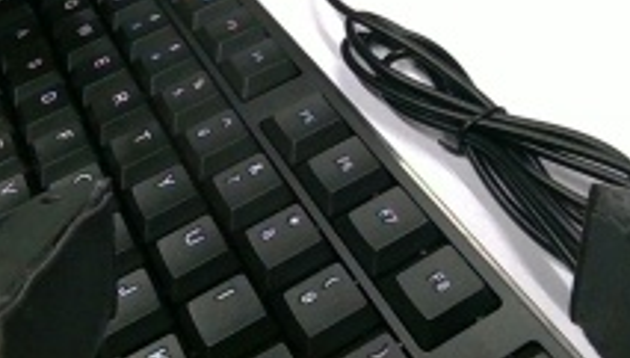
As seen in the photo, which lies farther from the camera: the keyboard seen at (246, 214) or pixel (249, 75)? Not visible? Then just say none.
Pixel (249, 75).
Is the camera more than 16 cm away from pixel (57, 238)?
No.
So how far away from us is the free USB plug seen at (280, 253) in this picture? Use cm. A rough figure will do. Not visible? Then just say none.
none
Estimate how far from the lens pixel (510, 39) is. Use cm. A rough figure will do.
~21 cm.
